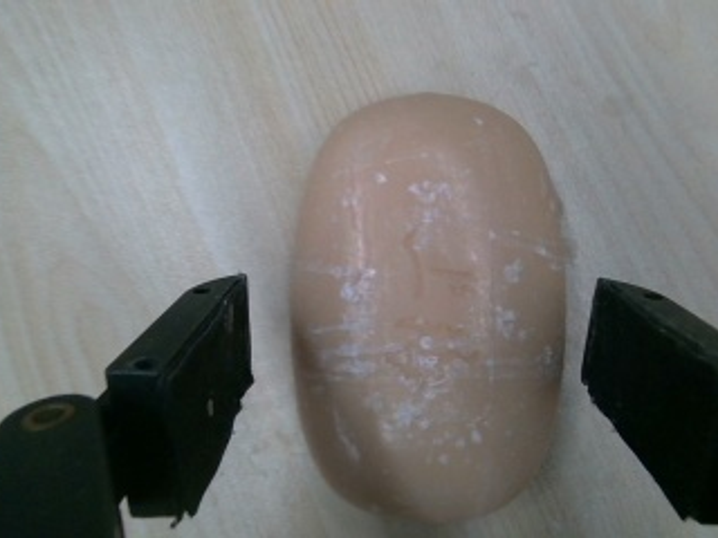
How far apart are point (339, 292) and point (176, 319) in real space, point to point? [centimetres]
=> roughly 3.2 cm
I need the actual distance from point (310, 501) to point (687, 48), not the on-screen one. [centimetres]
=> My estimate is 14.7 cm.
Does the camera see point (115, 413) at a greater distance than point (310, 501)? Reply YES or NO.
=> NO.
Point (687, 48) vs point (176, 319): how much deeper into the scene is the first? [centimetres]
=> by 4.2 cm
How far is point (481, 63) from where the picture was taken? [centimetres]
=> It's about 12.2 cm away.
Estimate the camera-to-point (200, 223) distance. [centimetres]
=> Around 12.5 cm.
